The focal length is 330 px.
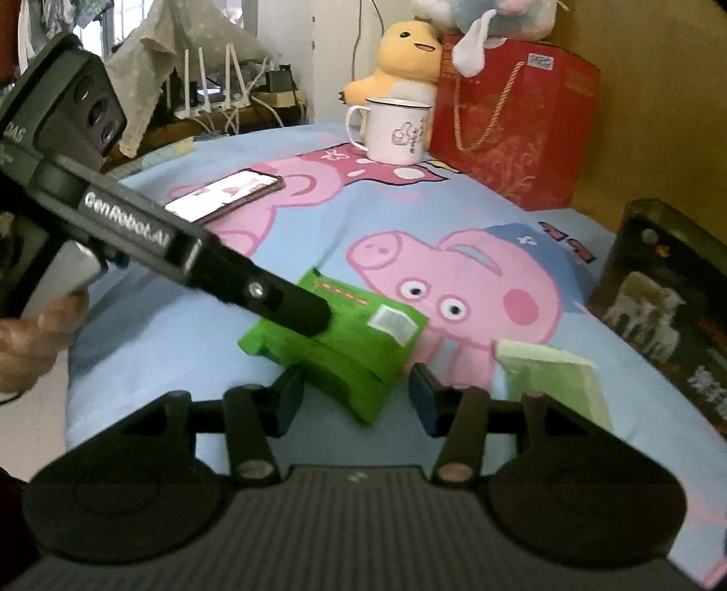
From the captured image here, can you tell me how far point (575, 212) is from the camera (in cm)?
36.5

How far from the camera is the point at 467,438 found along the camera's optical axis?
0.224 feet

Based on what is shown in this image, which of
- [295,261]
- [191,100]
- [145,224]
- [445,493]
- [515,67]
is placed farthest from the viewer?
[191,100]

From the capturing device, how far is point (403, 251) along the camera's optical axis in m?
0.264

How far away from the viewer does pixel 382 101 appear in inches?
16.32

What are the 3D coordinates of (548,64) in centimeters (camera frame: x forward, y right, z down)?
(25.1, 20.3, -23.9)

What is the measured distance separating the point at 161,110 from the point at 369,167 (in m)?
0.543

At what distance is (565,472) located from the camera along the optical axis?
47 millimetres

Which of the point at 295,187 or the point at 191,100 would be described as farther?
the point at 191,100

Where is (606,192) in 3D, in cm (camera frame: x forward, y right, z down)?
(34.7, 33.6, -13.5)

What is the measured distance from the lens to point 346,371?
151 millimetres

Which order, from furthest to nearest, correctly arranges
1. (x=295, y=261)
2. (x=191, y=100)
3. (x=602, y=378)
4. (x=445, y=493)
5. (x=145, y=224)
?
(x=191, y=100)
(x=295, y=261)
(x=602, y=378)
(x=145, y=224)
(x=445, y=493)

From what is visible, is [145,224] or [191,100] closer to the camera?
[145,224]

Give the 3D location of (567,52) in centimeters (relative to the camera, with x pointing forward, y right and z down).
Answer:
(23.4, 22.3, -25.1)

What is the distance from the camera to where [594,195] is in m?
0.364

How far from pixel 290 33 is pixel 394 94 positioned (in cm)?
41.9

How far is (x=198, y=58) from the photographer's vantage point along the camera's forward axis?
0.550 metres

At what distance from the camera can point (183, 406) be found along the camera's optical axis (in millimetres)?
76

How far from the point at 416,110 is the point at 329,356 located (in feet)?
1.179

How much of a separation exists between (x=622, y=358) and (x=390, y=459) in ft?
0.567

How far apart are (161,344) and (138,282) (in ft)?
0.260

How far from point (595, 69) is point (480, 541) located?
0.456m

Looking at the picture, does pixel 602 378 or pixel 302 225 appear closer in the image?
pixel 602 378
